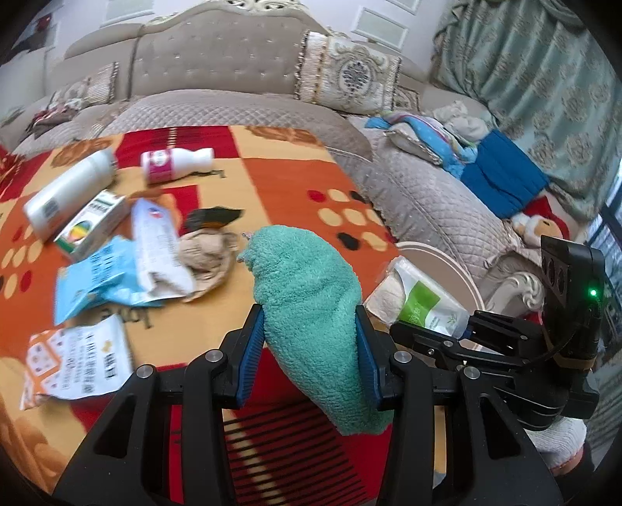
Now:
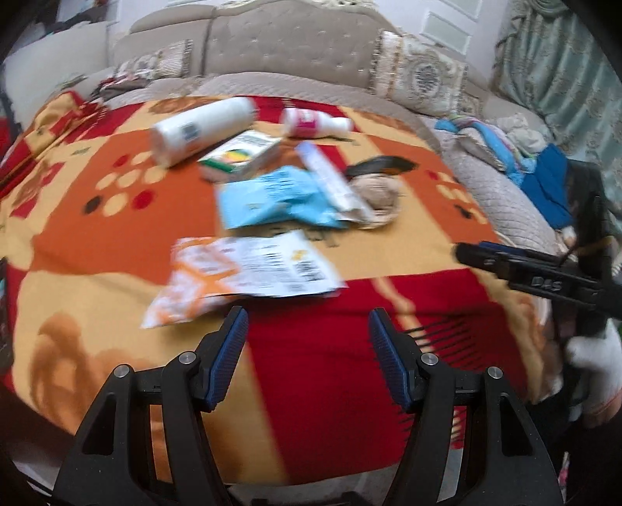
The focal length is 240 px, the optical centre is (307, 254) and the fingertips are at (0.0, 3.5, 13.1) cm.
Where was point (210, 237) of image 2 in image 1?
[49, 331]
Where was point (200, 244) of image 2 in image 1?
[41, 340]
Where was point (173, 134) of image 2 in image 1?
[35, 215]
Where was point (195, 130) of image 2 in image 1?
[54, 205]
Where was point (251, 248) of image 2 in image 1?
[80, 337]
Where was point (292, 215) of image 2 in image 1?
[108, 299]
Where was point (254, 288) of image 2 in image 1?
[58, 390]
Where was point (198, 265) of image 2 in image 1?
[33, 366]
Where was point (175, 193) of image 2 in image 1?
[44, 274]
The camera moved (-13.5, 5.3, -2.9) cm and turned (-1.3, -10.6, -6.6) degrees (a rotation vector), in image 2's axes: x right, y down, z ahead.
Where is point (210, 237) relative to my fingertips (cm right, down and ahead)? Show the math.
Match in image 1: (49, 331)
Lens distortion: too large to triangulate
Estimated depth ≈ 17.6 cm
Right of the camera ≈ -7.6 cm
Down from the camera ≈ -1.3 cm
Offset = (right, down, depth) − fingertips = (-7.6, -1.3, 17.6) − (0.0, 3.5, 13.1) = (-7.6, -4.8, 4.5) cm
Between the fingers? no
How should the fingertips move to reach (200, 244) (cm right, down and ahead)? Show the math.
Match in image 1: (41, 340)
Lens distortion: too large to triangulate
Estimated depth ≈ 16.0 cm
Right of the camera ≈ -7.7 cm
Down from the camera ≈ -0.7 cm
Offset = (right, down, depth) − fingertips = (-7.7, -0.7, 16.0) − (0.0, 3.5, 13.1) = (-7.7, -4.2, 2.9) cm
Between the fingers? no
